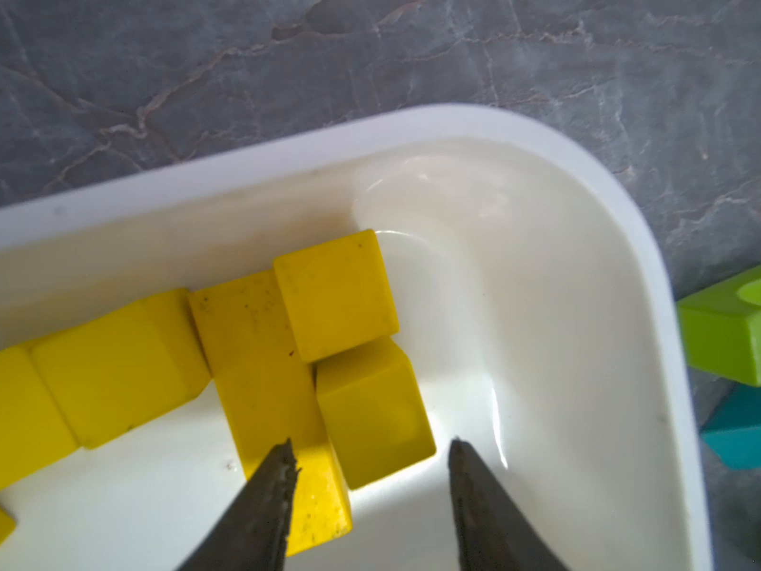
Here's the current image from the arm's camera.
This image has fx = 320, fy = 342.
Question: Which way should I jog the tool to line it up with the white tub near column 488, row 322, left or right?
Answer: right

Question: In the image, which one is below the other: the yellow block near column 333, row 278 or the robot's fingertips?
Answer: the robot's fingertips

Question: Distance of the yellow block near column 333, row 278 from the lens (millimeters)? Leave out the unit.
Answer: 95

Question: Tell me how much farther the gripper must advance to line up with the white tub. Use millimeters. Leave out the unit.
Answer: 49

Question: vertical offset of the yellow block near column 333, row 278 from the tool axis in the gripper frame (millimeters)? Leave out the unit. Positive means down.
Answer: -46

